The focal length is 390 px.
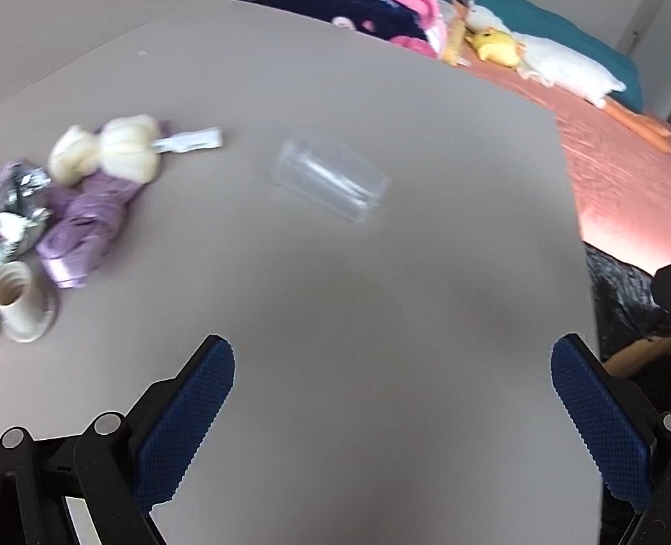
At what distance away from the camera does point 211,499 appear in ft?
0.419

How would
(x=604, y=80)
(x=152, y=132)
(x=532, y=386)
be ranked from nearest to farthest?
(x=532, y=386) → (x=152, y=132) → (x=604, y=80)

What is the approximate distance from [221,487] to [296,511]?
0.030 m

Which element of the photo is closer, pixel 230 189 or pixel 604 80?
pixel 230 189

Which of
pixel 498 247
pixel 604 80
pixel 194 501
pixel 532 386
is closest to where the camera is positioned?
pixel 194 501

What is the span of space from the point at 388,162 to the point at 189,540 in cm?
25.4

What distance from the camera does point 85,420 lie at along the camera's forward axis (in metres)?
0.132

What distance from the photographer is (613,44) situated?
2044 millimetres

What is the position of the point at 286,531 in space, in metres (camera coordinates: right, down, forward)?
(-0.022, 0.098, 0.125)

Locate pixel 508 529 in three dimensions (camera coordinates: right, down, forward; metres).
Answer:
(0.070, 0.116, 0.134)

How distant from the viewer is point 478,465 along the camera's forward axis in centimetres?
15.3

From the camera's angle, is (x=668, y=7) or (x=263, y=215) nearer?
(x=263, y=215)

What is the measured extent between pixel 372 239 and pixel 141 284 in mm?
127

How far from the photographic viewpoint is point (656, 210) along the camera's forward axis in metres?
0.888

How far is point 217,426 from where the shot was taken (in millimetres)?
146

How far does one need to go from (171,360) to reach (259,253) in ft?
0.238

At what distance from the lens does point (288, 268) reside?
19.9 cm

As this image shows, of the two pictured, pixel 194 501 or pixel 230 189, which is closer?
pixel 194 501

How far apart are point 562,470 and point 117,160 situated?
287 mm

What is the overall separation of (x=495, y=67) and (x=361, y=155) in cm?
130.1

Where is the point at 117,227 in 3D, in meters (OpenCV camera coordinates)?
(-0.112, -0.020, 0.178)

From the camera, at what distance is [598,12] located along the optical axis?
6.261ft

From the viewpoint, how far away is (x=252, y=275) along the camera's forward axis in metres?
0.192
